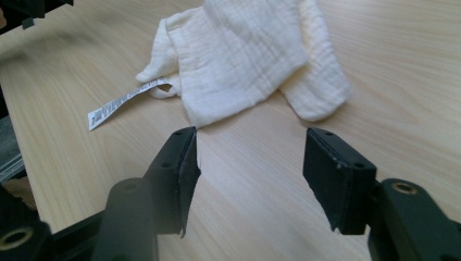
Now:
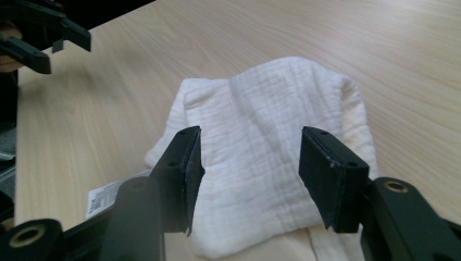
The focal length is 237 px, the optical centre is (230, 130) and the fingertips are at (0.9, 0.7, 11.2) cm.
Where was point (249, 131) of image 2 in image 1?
[225, 35]
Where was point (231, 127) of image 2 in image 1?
[209, 39]
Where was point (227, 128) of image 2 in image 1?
[207, 40]
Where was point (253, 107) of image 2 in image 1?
[226, 14]
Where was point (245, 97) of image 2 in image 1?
[218, 9]
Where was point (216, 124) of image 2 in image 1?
[197, 38]
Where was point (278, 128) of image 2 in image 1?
[249, 23]
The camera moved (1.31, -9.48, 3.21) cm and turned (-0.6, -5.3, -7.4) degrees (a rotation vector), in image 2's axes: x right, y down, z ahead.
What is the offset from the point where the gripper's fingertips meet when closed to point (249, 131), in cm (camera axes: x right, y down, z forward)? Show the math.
Same point in image 1: (225, 35)
Lens distortion: small
Without the rotation = (225, 35) rotated by (0.6, 5.3, 7.4) degrees = (259, 33)
Parallax in y = 33 − 131 = -98 px
Pixels from centre = 33 − 130 = -97 px
Depth = (focal length × move down − pixels from centre × move ahead) / parallax = (237 × (-9.48) − (-97) × 3.21) / (-98) = (-2246.76 − (-311.37)) / (-98) = -1935.39 / (-98) = 19.7 cm
Right of the camera = (x − centre x) × depth / focal length = (249 − 230) × 19.7 / 237 = 1.6 cm
Down from the camera = (y − centre y) × depth / focal length = (131 − 130) × 19.7 / 237 = 0.1 cm
Offset = (right, down, depth) − fingertips = (1.6, 0.1, 19.7) − (0.9, 0.7, 11.2) = (0.7, -0.6, 8.5) cm
Between the fingers? no
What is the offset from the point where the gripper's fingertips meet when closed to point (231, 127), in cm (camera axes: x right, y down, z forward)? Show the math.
Same point in image 1: (209, 39)
Lens distortion: small
Without the rotation = (209, 39) rotated by (0.6, 5.3, 7.4) degrees = (243, 36)
Parallax in y = 36 − 127 = -91 px
Pixels from centre = 36 − 130 = -94 px
Depth = (focal length × move down − pixels from centre × move ahead) / parallax = (237 × (-9.48) − (-94) × 3.21) / (-91) = (-2246.76 − (-301.74)) / (-91) = -1945.02 / (-91) = 21.4 cm
Right of the camera = (x − centre x) × depth / focal length = (231 − 230) × 21.4 / 237 = 0.1 cm
Down from the camera = (y − centre y) × depth / focal length = (127 − 130) × 21.4 / 237 = -0.3 cm
Offset = (right, down, depth) − fingertips = (0.1, -0.3, 21.4) − (0.9, 0.7, 11.2) = (-0.8, -1.0, 10.2) cm
Between the fingers? no
